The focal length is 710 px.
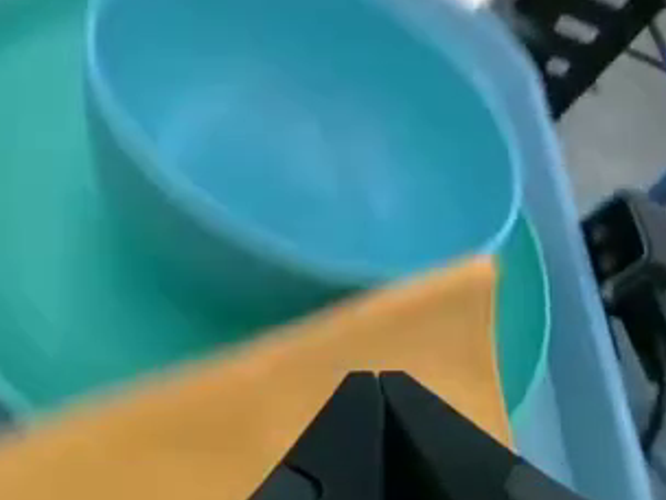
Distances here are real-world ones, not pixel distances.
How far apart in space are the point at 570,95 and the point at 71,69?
615 mm

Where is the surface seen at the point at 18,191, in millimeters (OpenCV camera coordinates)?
(-108, -20, 240)

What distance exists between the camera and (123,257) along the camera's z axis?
243 millimetres

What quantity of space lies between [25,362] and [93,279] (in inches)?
1.51

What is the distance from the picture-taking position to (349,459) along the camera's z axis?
0.245 feet

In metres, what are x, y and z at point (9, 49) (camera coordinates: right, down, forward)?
(-0.125, -0.077, 0.269)

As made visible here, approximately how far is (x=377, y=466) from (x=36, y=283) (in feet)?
0.594

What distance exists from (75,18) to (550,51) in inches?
22.06

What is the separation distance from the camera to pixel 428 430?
8.3 cm

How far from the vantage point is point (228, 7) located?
260mm

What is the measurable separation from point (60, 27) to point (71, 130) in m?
0.053

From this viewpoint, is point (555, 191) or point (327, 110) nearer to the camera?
point (327, 110)

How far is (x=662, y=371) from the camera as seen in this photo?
1.042ft

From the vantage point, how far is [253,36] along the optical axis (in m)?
0.270

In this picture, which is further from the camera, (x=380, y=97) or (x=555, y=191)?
(x=555, y=191)

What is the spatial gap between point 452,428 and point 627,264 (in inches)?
10.72

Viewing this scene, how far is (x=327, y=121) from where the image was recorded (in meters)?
0.282

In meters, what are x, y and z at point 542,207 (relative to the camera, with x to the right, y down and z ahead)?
(0.104, -0.021, 0.361)

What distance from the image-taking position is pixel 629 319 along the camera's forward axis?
33.1cm

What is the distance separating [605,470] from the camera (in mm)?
272
